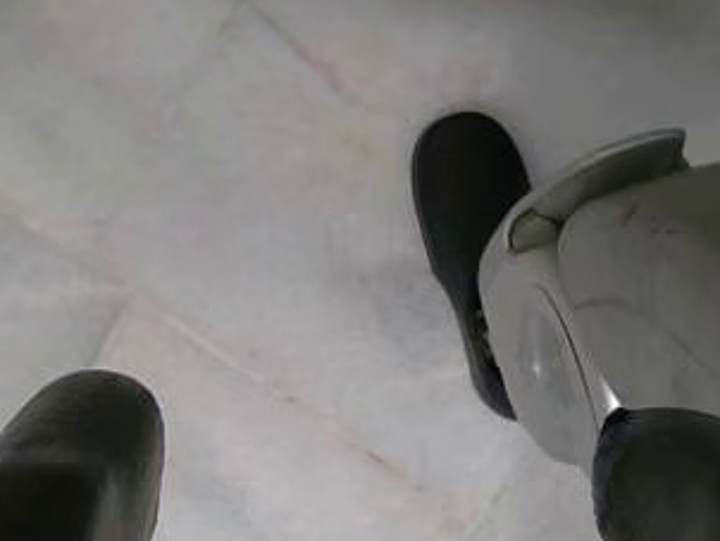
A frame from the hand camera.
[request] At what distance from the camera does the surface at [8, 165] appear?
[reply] 0.607 m
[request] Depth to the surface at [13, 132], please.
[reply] 0.603 m
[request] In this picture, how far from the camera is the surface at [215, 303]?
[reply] 0.624 m
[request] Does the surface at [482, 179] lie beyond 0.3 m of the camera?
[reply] Yes
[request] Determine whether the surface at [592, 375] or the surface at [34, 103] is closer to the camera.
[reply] The surface at [592, 375]
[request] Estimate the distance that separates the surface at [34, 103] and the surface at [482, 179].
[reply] 0.280 m
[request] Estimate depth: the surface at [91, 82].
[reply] 0.598 m
